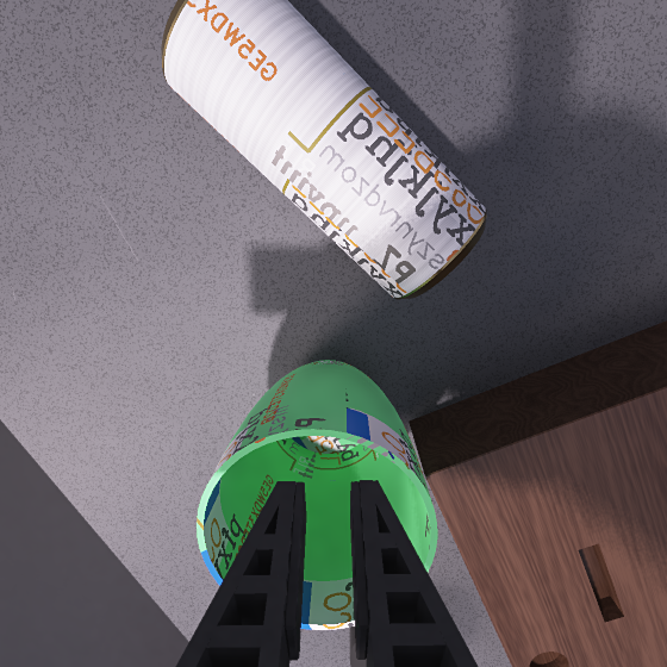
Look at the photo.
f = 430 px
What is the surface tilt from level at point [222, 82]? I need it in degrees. 26°
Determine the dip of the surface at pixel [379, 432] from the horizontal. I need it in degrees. 90°
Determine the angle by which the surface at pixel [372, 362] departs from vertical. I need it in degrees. 90°
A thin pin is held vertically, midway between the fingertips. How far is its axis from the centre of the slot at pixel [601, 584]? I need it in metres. 0.160 metres
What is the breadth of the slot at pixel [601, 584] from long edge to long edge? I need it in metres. 0.010 metres
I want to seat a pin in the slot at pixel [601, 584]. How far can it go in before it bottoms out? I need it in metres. 0.012 metres
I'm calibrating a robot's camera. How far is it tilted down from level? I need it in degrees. 74°
